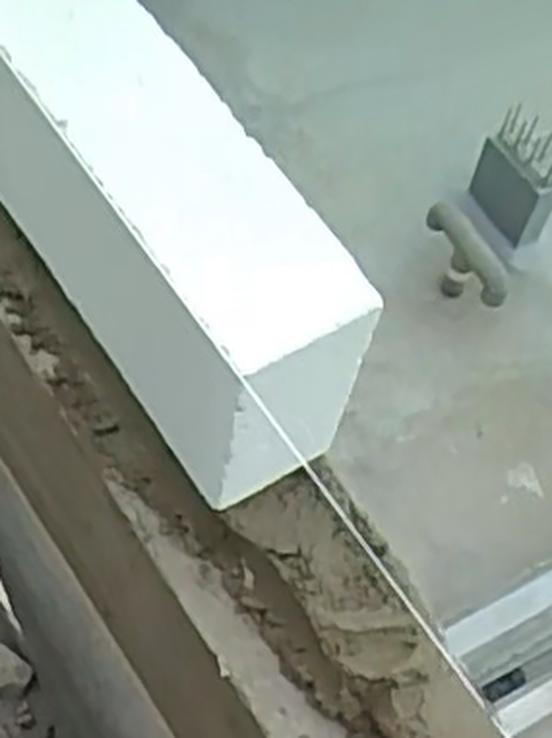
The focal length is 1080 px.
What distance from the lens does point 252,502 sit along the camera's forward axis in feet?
2.50

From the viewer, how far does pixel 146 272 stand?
66.4 cm

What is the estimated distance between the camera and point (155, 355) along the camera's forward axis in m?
0.72

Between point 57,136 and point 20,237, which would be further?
point 20,237

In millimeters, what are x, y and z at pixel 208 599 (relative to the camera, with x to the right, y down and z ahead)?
(-49, 168, 777)

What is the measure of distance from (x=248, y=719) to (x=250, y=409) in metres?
0.27

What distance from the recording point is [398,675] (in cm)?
70.2

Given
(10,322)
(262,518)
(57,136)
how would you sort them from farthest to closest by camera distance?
(10,322) → (262,518) → (57,136)

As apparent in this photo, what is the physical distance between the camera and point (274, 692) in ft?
2.44

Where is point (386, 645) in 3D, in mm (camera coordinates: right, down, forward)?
(74, 184, 716)

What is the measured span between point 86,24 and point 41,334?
23.8cm

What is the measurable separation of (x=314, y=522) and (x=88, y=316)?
8.95 inches

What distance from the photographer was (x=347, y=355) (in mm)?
652

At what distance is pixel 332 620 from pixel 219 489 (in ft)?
0.38

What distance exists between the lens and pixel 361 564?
2.454 ft

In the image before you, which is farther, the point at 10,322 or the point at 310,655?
the point at 10,322

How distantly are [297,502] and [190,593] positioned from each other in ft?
0.34

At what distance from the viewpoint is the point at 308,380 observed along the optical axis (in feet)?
2.16

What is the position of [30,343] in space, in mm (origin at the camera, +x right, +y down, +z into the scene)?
(-194, -20, 847)

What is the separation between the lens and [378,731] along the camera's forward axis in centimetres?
72.8

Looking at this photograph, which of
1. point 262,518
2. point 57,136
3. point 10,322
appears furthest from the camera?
point 10,322

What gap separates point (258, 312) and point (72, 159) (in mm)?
157

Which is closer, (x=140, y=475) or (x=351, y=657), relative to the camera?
(x=351, y=657)
